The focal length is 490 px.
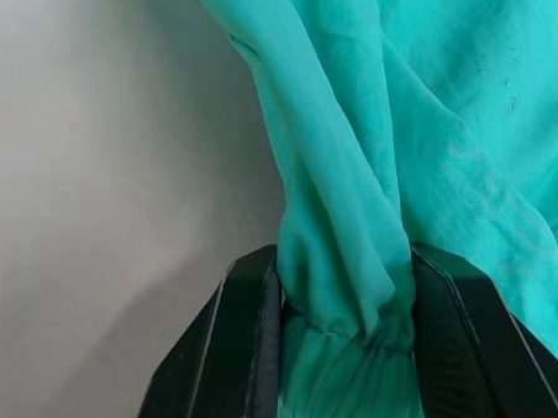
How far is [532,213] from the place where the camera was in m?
0.096

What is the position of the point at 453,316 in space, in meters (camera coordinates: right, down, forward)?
(0.025, 0.016, 0.068)

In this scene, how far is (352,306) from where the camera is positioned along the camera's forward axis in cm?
8.2

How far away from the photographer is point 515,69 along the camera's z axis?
10.7 centimetres

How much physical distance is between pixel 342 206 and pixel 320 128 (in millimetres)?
13

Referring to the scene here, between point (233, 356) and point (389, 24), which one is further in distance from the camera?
point (389, 24)

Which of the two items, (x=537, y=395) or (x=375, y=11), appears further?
(x=375, y=11)

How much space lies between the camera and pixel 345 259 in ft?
0.262

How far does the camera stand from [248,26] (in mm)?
78

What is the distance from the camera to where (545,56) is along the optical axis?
0.111 m

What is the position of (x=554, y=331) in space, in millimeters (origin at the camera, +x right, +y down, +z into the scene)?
(59, 26, 97)

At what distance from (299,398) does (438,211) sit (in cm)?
4.4

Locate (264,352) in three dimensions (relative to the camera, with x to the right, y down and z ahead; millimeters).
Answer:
(-2, 21, 70)

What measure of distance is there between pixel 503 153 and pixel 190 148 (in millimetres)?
69

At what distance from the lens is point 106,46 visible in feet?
0.340

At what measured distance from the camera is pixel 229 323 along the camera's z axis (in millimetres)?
69

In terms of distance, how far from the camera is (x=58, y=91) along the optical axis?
0.333 ft

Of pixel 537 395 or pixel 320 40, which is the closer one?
pixel 537 395

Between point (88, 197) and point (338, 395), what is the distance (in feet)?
0.202

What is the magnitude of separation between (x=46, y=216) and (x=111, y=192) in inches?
0.50
